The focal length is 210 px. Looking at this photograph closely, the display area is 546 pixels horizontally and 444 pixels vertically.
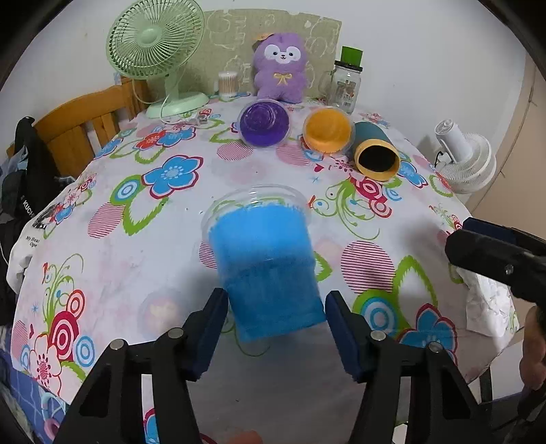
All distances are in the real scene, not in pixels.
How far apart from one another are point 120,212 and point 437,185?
498 millimetres

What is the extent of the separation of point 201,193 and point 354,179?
0.196 meters

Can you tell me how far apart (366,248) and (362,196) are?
79 mm

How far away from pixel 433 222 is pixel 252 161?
263 millimetres

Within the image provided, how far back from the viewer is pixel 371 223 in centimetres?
21.2

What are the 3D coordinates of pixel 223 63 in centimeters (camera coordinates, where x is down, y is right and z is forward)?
(-49.8, -14.6, 43.0)

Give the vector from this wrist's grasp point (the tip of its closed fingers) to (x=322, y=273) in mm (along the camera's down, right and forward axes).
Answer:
(-5, 40, 41)

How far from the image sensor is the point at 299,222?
123mm

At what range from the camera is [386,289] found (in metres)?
0.165

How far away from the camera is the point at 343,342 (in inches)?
3.25

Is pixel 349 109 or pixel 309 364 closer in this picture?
pixel 309 364

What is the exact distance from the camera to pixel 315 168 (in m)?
0.266

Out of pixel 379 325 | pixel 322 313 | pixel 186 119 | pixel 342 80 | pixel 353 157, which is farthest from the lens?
pixel 342 80

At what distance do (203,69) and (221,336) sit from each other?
65.7 cm

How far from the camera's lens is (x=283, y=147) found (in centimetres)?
29.6

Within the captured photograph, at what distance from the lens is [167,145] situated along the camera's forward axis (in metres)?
0.292

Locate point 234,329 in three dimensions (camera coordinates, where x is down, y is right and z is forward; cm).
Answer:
(6.5, -2.9, 13.9)

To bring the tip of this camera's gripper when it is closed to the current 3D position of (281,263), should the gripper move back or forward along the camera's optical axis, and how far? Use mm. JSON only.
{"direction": "back", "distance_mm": 22}

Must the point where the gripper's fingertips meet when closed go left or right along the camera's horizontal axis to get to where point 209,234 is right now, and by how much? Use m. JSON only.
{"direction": "left", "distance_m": 0.040}

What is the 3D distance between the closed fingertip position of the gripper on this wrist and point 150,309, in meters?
0.101

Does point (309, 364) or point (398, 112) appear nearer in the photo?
point (309, 364)

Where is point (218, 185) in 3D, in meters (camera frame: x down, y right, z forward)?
(-0.060, -0.065, 0.231)

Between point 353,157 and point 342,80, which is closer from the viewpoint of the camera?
point 353,157

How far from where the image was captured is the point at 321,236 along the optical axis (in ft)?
0.644

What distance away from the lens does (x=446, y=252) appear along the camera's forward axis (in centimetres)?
8.1

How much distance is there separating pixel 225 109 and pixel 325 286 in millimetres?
447

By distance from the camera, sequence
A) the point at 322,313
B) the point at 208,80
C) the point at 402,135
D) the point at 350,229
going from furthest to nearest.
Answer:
the point at 208,80, the point at 402,135, the point at 350,229, the point at 322,313
